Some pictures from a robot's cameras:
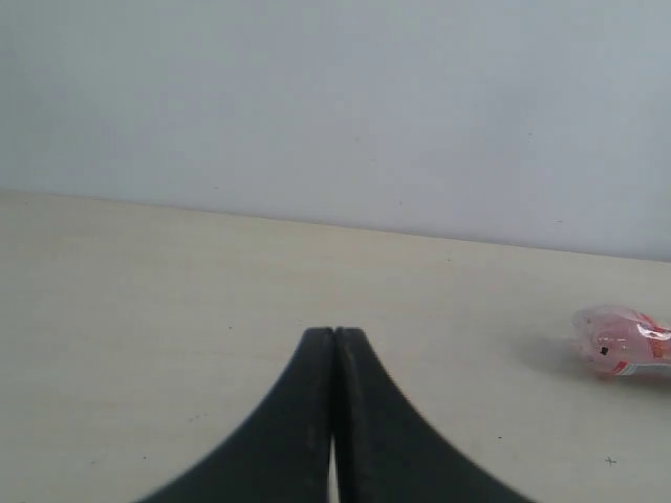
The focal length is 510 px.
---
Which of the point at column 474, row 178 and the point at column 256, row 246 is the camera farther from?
The point at column 474, row 178.

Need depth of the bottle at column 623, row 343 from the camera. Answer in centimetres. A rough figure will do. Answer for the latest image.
Around 48 cm.

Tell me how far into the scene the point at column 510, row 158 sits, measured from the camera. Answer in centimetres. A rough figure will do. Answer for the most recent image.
The camera is 71 cm from the point at column 510, row 158.

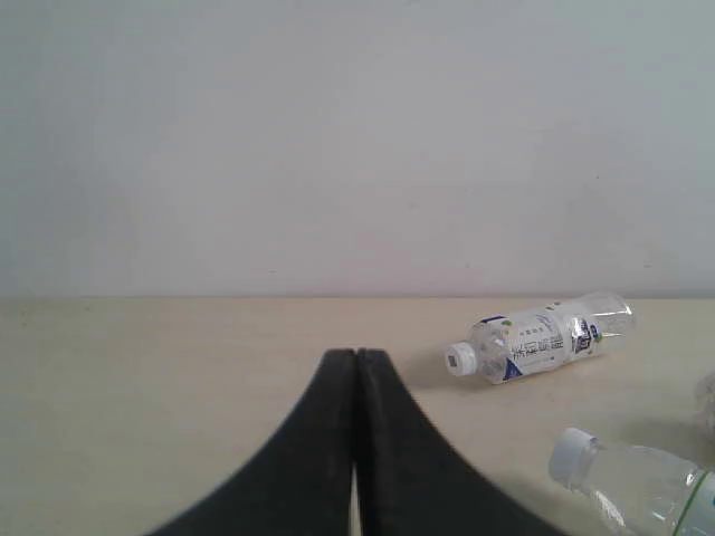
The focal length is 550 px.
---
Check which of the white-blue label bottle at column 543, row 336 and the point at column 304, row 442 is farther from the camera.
The white-blue label bottle at column 543, row 336 is further.

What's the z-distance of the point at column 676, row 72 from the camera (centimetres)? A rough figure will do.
Depth: 65 cm.

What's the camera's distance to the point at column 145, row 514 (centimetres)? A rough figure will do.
I'd say 38 cm.

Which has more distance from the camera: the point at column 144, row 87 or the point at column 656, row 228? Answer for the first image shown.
The point at column 656, row 228 is further away.

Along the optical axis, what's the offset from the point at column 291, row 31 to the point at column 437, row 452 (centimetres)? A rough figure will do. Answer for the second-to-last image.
Estimated -52 cm.

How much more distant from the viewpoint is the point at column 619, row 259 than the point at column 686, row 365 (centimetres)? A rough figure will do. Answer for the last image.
15 cm farther.

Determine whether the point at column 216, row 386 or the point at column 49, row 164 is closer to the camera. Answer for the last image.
Going with the point at column 216, row 386.

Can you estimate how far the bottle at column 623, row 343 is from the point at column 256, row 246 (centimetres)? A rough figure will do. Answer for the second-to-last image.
My estimate is 40 cm.

